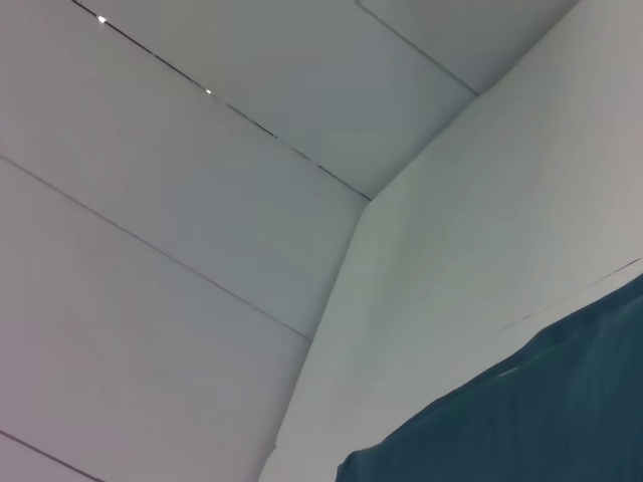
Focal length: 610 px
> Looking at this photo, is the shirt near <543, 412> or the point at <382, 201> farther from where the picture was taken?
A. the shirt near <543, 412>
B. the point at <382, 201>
B. the point at <382, 201>
